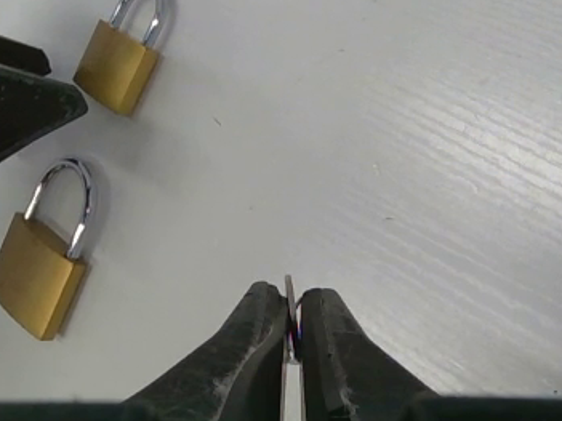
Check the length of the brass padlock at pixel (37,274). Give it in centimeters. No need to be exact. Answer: About 10cm
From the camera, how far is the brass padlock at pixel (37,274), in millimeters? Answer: About 360mm
